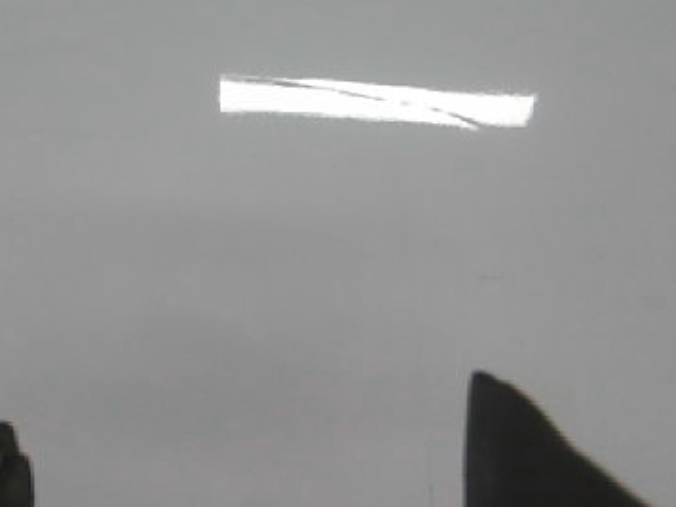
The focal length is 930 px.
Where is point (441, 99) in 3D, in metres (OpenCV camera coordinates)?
(0.043, -0.065, 0.399)

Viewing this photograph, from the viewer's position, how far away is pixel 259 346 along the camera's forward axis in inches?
15.74

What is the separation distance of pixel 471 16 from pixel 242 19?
0.096 meters

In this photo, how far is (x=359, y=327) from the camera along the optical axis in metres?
0.401

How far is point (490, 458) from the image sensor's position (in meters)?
0.108

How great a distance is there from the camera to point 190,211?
0.396 m

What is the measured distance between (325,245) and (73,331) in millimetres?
115

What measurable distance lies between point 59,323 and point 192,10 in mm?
146

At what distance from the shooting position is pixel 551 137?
15.81 inches

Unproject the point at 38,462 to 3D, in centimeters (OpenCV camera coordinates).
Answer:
(-12.9, 9.0, 39.7)

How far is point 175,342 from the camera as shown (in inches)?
15.68

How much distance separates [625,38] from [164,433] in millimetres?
254

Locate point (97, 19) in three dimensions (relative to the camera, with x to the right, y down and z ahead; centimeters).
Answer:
(-10.2, -9.9, 38.7)

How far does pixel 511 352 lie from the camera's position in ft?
1.326

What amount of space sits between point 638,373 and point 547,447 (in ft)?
1.051

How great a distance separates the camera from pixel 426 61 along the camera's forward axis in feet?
1.303

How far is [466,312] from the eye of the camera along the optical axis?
403 millimetres

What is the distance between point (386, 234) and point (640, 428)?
0.429ft
